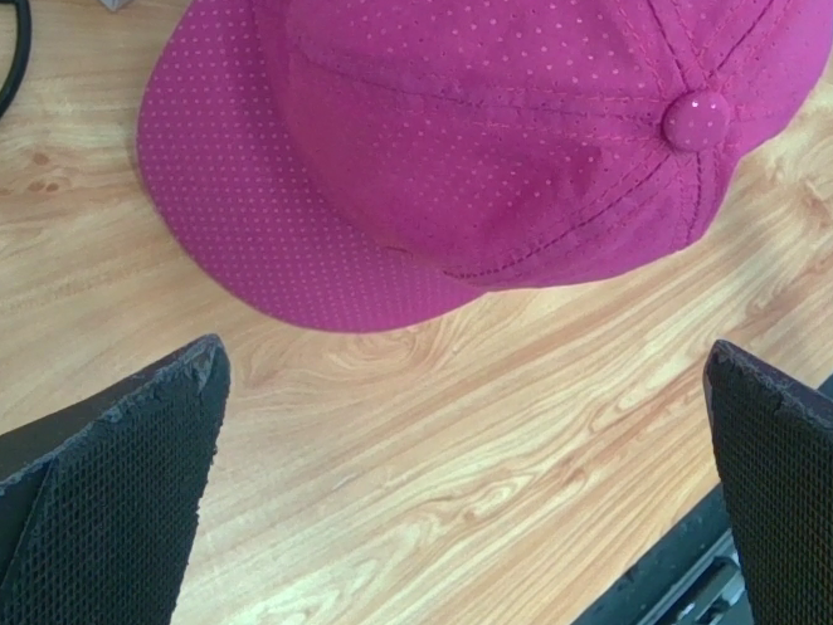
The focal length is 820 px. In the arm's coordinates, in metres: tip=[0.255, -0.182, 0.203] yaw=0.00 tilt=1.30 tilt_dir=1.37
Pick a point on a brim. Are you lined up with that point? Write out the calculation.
Brim: pixel (252, 220)
Going straight down, the gripper lands at: (152, 457)
Error right in the picture ≈ 0.007 m
Error up in the picture ≈ 0.077 m
Picture right, in the arm's axes = (cos(yaw), sin(yaw)) = (cos(0.00), sin(0.00)) = (1.000, 0.000)
Picture up, in the arm's axes = (-sin(yaw), cos(yaw)) = (0.000, 1.000)
Move = error right × picture right + error up × picture up = 0.007 × (1.000, 0.000) + 0.077 × (0.000, 1.000) = (0.007, 0.077) m
Goal = tip + move = (0.255, -0.182) + (0.007, 0.077) = (0.262, -0.105) m
Length of the move = √(0.007² + 0.077²) = 0.077 m
Lined up (within 0.02 m)? 0.077 ≥ 0.02, so no
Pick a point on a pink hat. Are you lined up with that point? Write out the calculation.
Pink hat: pixel (498, 44)
Going straight down, the gripper lands at: (152, 457)
Error right in the picture ≈ 0.010 m
Error up in the picture ≈ 0.074 m
Picture right, in the arm's axes = (cos(yaw), sin(yaw)) = (cos(0.00), sin(0.00)) = (1.000, 0.000)
Picture up, in the arm's axes = (-sin(yaw), cos(yaw)) = (0.000, 1.000)
Move = error right × picture right + error up × picture up = 0.010 × (1.000, 0.000) + 0.074 × (0.000, 1.000) = (0.010, 0.074) m
Goal = tip + move = (0.255, -0.182) + (0.010, 0.074) = (0.265, -0.108) m
Length of the move = √(0.010² + 0.074²) = 0.075 m
Lined up (within 0.02 m)? 0.075 ≥ 0.02, so no
